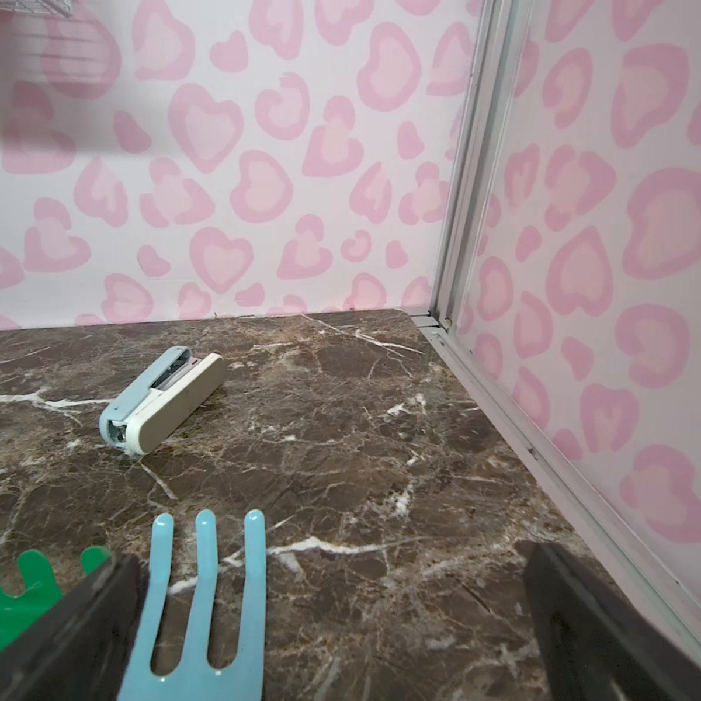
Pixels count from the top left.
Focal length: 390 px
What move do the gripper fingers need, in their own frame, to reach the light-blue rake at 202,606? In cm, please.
6.7 cm left; 10.8 cm down; 6.2 cm forward
